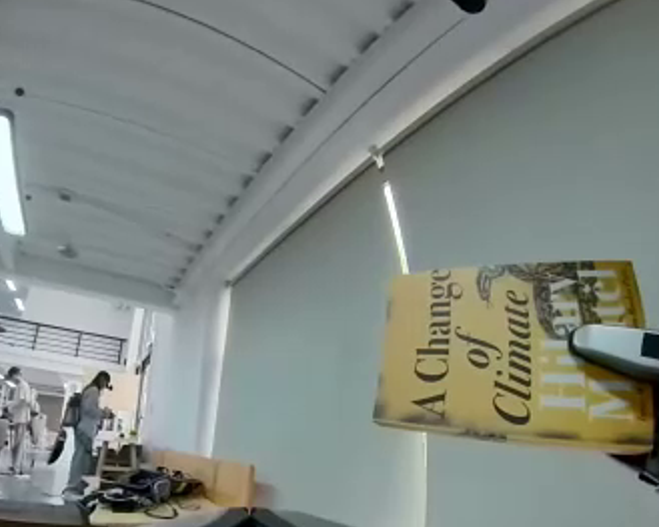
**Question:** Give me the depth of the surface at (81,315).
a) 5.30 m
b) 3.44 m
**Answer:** b) 3.44 m

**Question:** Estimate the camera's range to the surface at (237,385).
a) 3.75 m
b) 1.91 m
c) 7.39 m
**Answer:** b) 1.91 m

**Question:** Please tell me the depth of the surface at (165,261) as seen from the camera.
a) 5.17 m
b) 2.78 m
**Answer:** b) 2.78 m

